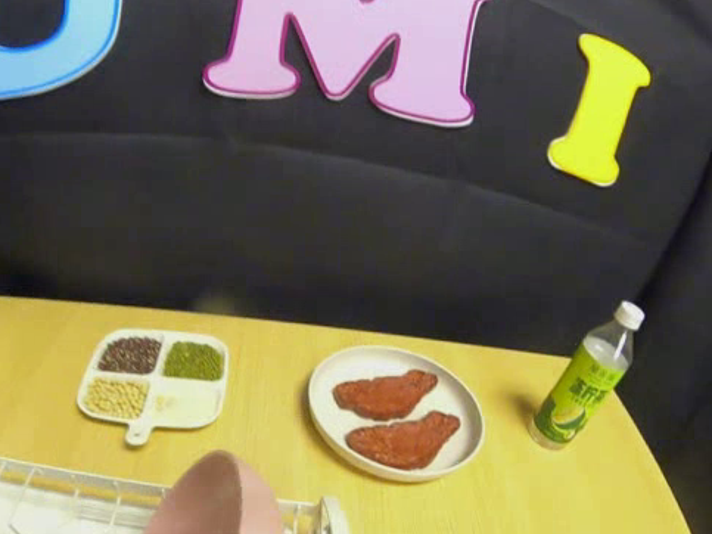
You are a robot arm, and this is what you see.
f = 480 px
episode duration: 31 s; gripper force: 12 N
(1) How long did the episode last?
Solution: The episode lasted 31 seconds.
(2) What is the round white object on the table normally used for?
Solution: Serving or holding food
(3) How far apart, point to point, are the desk at <556, 519> and the spot at pixel <521, 201> (inches)?
Solution: 20
(4) Has the spot at pixel <556, 522> got more than 7 inches of space between it and the camera?
Solution: Yep.
(5) Are the camera and the spot at pixel <574, 410> less than 10 inches apart?
Solution: Nope.
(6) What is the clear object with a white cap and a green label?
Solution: A plastic drink bottle
(7) For this image, determine the depth of the desk at <556, 519>. I need it in inches.
Solution: 16
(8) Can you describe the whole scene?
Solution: A light wooden table stands in front of a black fabric backdrop with large colourful letters on it. On the table are a divided dish of beans or grains, a plate with two reddish-brown pieces that look like meat, and a bottle with a green label. Part of a white wire rack and a pink object show at the bottom edge.
